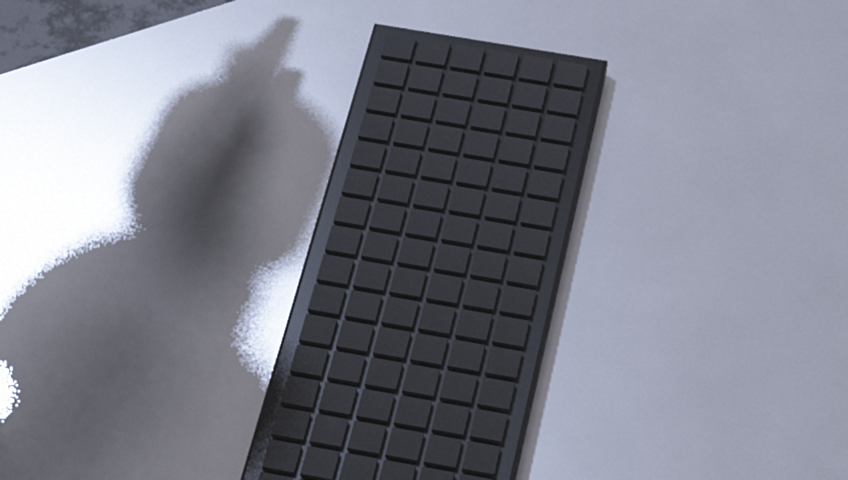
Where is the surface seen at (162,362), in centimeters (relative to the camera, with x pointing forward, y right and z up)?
(135.2, -13.2, -6.2)

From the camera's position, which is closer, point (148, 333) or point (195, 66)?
point (148, 333)

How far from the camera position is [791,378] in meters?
1.346

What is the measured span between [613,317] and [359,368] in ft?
0.449

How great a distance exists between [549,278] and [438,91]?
0.445 ft

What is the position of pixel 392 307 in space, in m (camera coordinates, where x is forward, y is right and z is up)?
(1.351, -0.016, -0.034)

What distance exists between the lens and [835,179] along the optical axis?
4.659 ft

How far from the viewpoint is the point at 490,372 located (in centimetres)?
132.8

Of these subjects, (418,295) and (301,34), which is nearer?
(418,295)

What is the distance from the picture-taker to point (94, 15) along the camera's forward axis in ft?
8.294

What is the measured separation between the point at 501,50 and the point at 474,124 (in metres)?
0.056

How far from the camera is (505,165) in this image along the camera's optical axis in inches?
55.30

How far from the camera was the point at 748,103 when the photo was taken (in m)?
1.451

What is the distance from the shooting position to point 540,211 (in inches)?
54.60

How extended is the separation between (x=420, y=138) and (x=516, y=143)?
5.1 cm

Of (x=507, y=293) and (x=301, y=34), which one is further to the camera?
(x=301, y=34)

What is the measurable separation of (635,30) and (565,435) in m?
0.268

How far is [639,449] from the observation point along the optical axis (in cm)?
132.1

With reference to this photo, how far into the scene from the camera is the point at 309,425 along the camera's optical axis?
4.309 feet

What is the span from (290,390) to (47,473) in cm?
12.6

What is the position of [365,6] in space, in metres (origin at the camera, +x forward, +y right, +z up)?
(1.492, -0.033, 0.130)
